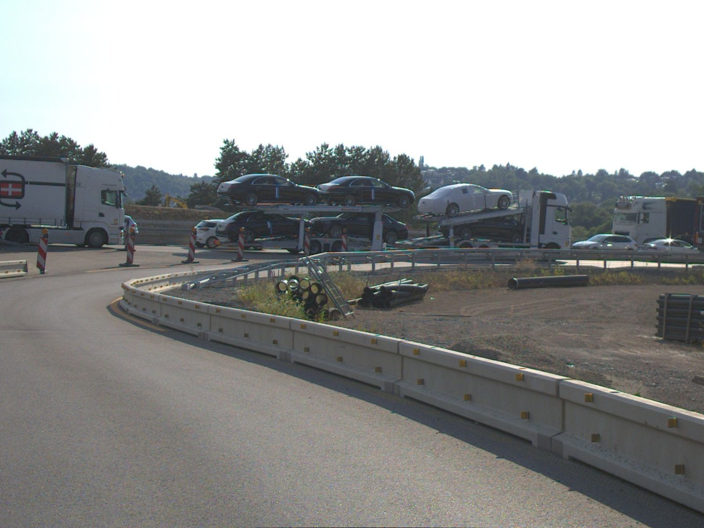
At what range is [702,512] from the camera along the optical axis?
8.02 meters

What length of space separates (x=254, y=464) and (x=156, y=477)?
752mm

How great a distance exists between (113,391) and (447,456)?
5005 millimetres

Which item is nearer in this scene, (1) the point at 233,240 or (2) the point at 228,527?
(2) the point at 228,527

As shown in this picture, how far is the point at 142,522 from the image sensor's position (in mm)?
8005

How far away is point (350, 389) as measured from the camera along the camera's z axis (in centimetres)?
1492

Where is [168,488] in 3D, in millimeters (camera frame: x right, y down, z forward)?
(-1105, 1344, 9088)

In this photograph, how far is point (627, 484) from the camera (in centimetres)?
925

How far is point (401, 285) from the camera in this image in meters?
53.4

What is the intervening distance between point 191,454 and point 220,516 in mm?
2310

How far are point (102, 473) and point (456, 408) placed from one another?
3866mm

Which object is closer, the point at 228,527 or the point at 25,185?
the point at 228,527

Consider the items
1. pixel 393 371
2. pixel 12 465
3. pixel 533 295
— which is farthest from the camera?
pixel 533 295

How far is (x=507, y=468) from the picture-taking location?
32.4 ft

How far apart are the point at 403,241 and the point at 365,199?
307 cm

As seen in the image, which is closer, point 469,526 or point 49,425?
point 469,526

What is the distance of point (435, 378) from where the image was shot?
1359cm

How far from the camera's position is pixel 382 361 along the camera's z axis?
1515 centimetres

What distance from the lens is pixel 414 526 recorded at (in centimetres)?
787

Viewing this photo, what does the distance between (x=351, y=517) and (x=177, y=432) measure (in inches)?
147

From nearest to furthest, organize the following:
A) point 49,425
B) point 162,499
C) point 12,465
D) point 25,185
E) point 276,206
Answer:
1. point 162,499
2. point 12,465
3. point 49,425
4. point 25,185
5. point 276,206

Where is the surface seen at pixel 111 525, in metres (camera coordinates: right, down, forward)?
(-1.26, 1.37, 7.95)

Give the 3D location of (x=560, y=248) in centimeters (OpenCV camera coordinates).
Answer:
(1005, -74, 7256)
